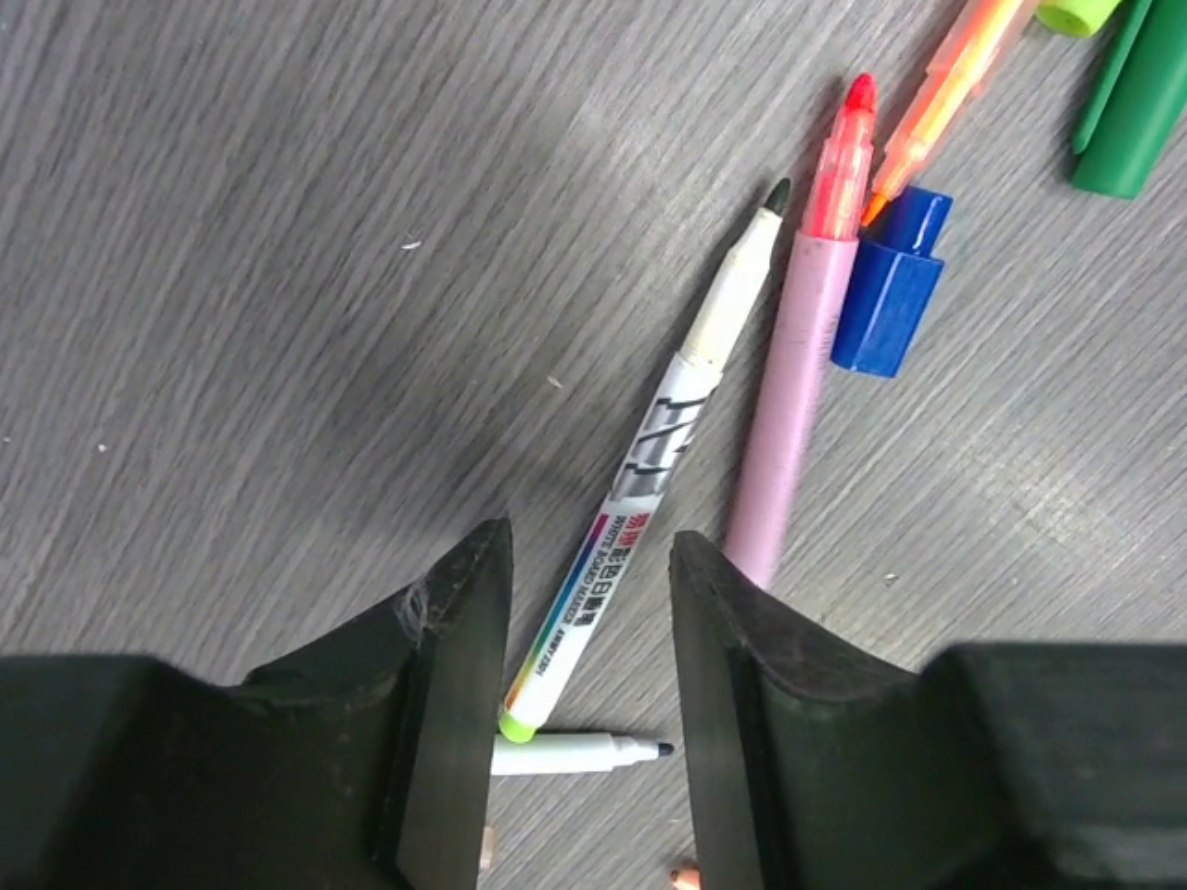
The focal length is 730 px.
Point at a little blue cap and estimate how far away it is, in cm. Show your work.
Location: (896, 269)
Edge pixels: (870, 373), (919, 188)
Span in the image = sqrt((919 - 870)^2 + (373 - 188)^2) = 191 px
Real span ≈ 3.3 cm
Depth = focal length * real span / span in the image = 730 * 3.3 / 191 = 12.6 cm
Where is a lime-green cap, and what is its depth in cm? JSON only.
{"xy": [512, 731], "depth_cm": 17.1}
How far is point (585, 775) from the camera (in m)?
0.194
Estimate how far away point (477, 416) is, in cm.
14.0
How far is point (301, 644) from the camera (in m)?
0.159
